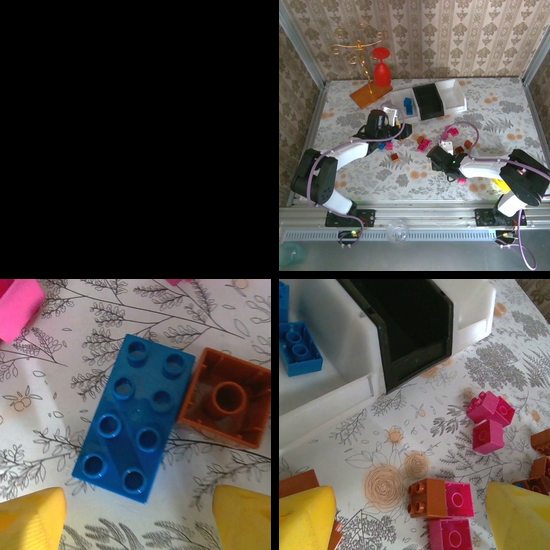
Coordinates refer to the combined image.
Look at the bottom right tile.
the orange-brown brick at (428,496) L-R distance from jaws (millimeters; positive means right) ... +17
the orange-brown brick at (428,496) ahead of fingertips along the tool axis (millimeters) ... 69
wrist frame vert delta from the gripper axis to the orange-brown brick at (428,496) (millimeters; positive means down) ... +73
